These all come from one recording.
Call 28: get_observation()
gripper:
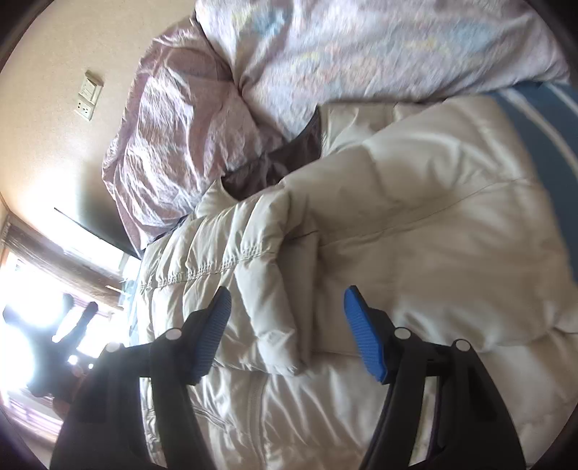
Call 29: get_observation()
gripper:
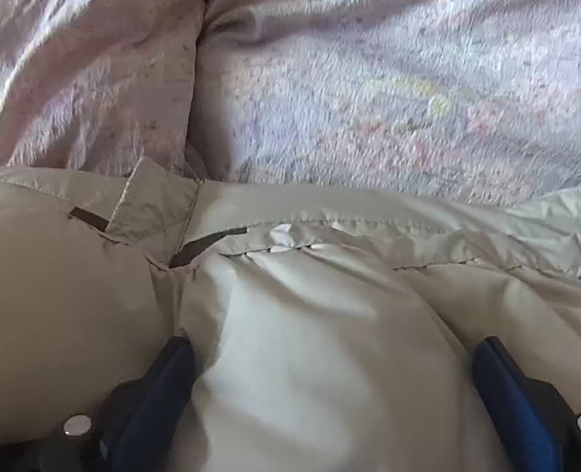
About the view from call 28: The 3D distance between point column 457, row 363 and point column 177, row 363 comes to 101 mm.
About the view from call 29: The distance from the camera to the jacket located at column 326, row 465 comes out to 74 mm.
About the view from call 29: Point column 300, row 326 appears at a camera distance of 100 mm.
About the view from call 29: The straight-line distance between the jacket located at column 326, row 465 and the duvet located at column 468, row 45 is 221 mm.
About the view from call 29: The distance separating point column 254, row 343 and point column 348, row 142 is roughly 136 mm.
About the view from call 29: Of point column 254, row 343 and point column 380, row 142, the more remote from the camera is point column 380, row 142.
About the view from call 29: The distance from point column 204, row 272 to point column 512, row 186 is 166 mm.
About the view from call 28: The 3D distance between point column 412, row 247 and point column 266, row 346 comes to 124 mm.
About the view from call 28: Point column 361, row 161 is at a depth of 181 mm.
